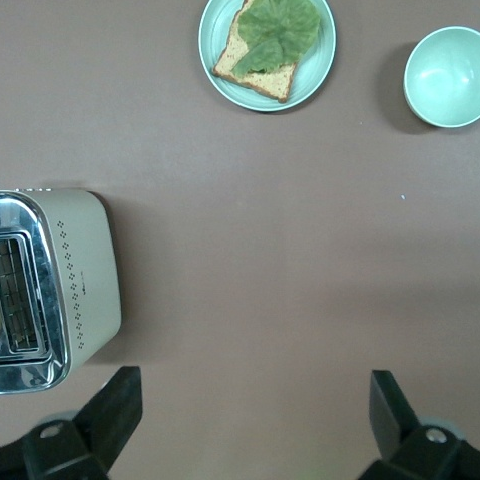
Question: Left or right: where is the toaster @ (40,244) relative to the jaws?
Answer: left

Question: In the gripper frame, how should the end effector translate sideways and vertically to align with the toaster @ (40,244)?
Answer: 274 mm to the left / 36 mm up

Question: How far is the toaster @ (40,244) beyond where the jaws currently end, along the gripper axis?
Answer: 296 mm

